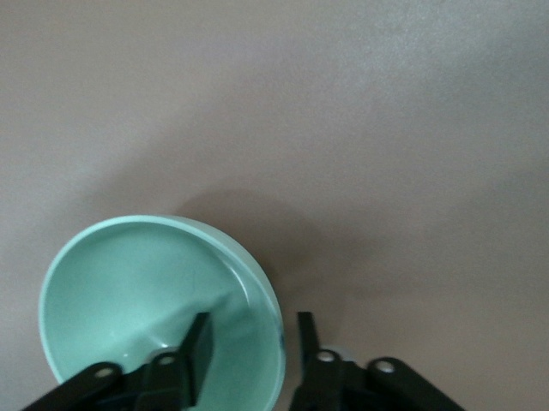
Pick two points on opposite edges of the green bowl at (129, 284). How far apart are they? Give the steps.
Physical span ≈ 11.6 cm
Opposite edges: (44, 283), (282, 332)
Apparent span = √((282 − 44)² + (332 − 283)²) = 243 px
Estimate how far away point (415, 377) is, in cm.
10.3
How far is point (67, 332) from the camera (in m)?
0.166
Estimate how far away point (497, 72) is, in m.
0.164
